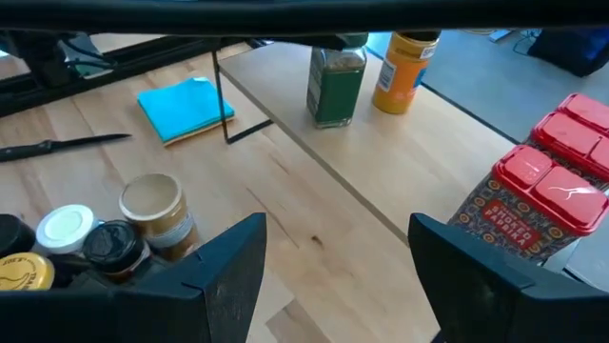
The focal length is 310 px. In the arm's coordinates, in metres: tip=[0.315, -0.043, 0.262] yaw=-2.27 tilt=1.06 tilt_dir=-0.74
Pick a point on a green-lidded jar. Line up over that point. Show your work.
Green-lidded jar: at (337, 68)
Where the gripper would land: below the picture
Error right in the picture ≈ 0.019 m
Error up in the picture ≈ 0.199 m
Picture right, in the arm's axes = (cos(yaw), sin(yaw)) = (cos(-2.27), sin(-2.27)) = (-0.644, -0.765)
Picture up, in the arm's axes = (-sin(yaw), cos(yaw)) = (0.765, -0.644)
Move = error right × picture right + error up × picture up = 0.019 × (-0.644, -0.765) + 0.199 × (0.765, -0.644) = (0.140, -0.143) m
Goal = tip + move = (0.315, -0.043) + (0.140, -0.143) = (0.455, -0.186) m
Distance to move = √(0.140² + (-0.143)²) = 0.200 m
Lined up before the move (within 0.02 m)? 0.200 ≥ 0.02, so no
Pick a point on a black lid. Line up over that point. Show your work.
Black lid: at (112, 248)
Where the gripper would land: below the picture
Error right in the picture ≈ -0.175 m
Error up in the picture ≈ 0.066 m
Picture right, in the arm's axes = (cos(yaw), sin(yaw)) = (cos(-2.27), sin(-2.27)) = (-0.644, -0.765)
Picture up, in the arm's axes = (-sin(yaw), cos(yaw)) = (0.765, -0.644)
Move = error right × picture right + error up × picture up = -0.175 × (-0.644, -0.765) + 0.066 × (0.765, -0.644) = (0.163, 0.091) m
Goal = tip + move = (0.315, -0.043) + (0.163, 0.091) = (0.478, 0.048) m
Distance to move = √(0.163² + 0.091²) = 0.187 m
Lined up before the move (within 0.02 m)? 0.187 ≥ 0.02, so no
